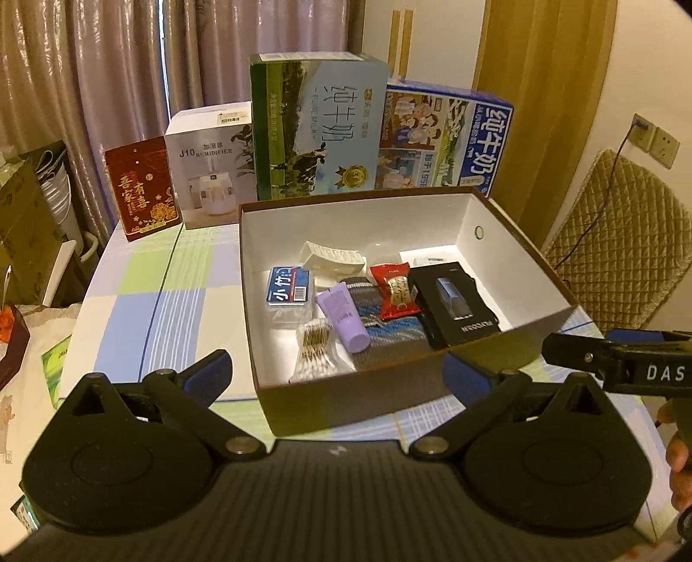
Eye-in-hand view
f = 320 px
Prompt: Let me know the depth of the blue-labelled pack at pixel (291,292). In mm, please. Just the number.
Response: 374

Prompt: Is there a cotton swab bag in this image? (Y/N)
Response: Y

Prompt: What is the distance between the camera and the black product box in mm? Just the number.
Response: 372

